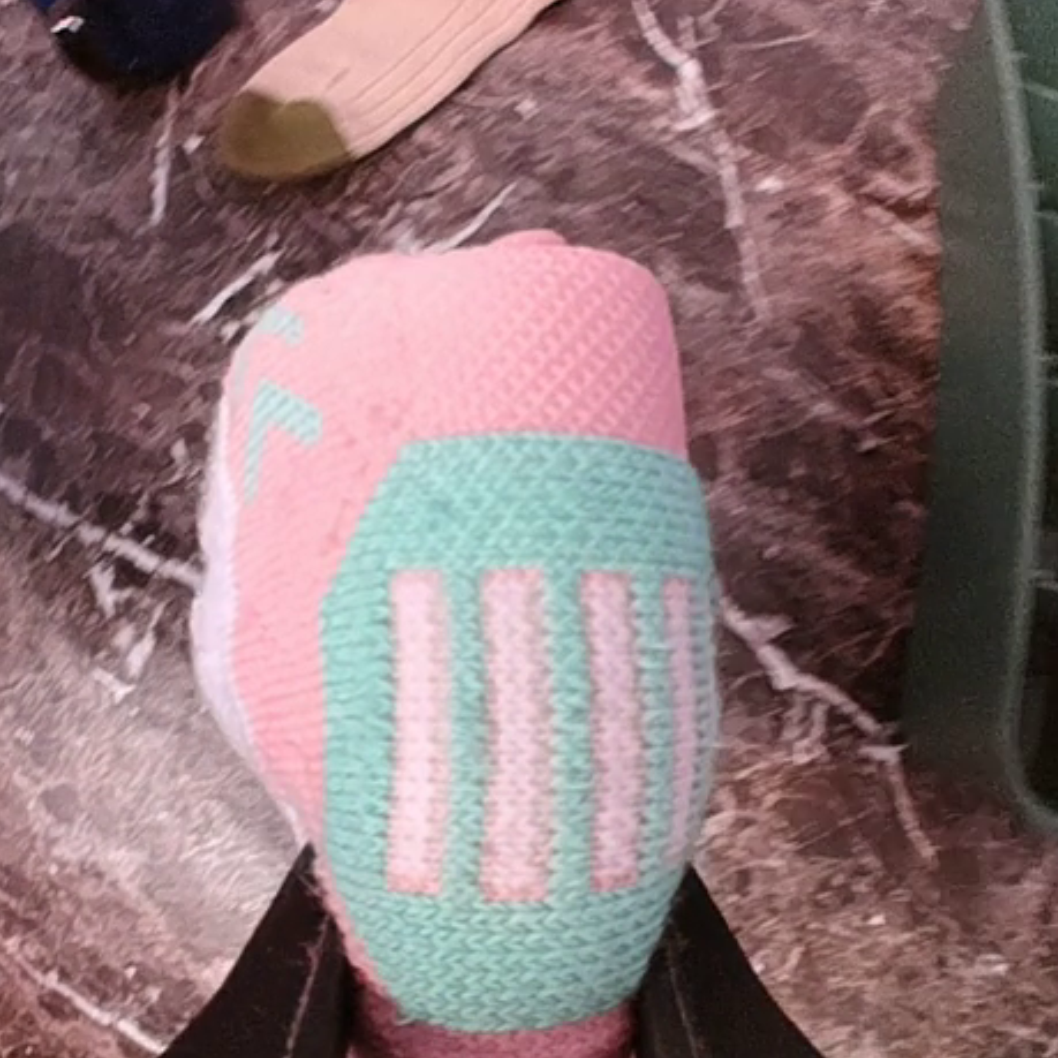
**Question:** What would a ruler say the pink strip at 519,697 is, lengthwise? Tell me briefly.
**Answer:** 25 mm or so.

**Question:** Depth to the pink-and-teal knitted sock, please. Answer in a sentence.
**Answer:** I'd say 58 mm.

